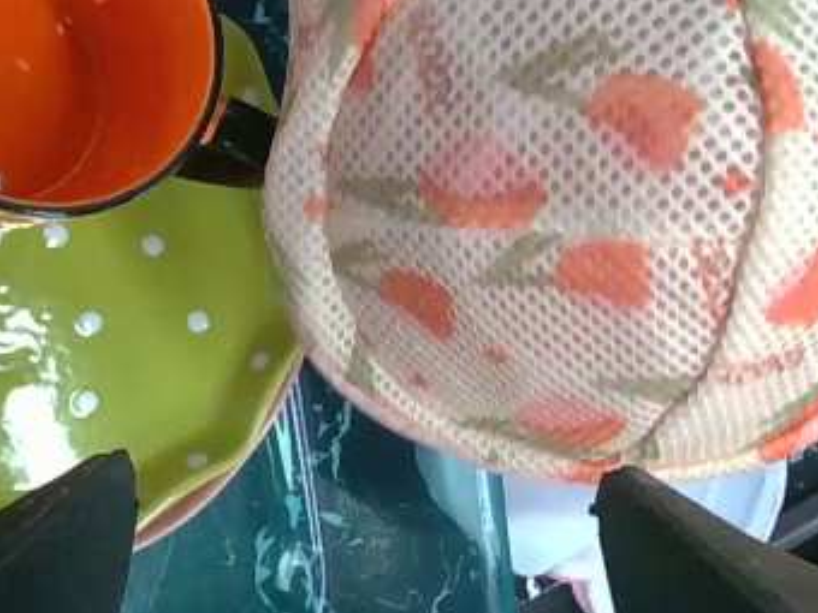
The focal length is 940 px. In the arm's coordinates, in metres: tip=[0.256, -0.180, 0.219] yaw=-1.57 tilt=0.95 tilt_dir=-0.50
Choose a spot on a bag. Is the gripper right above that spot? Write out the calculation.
Bag: at (645, 128)
Spot straight below the gripper: (55, 376)
Gap right in the picture ≈ 0.068 m
Gap up in the picture ≈ 0.063 m
Picture right, in the arm's axes = (cos(yaw), sin(yaw)) = (cos(-1.57), sin(-1.57)) = (0.001, -1.000)
Picture up, in the arm's axes = (-sin(yaw), cos(yaw)) = (1.000, 0.001)
Move = gap right * picture right + gap up * picture up = 0.068 * (0.001, -1.000) + 0.063 * (1.000, 0.001) = (0.063, -0.068) m
New position = tip + move = (0.256, -0.180) + (0.063, -0.068) = (0.319, -0.248) m
Distance to move = sqrt(0.063^2 + (-0.068)^2) = 0.093 m
Lined up (within 0.02 m)? 0.093 >= 0.02, so no
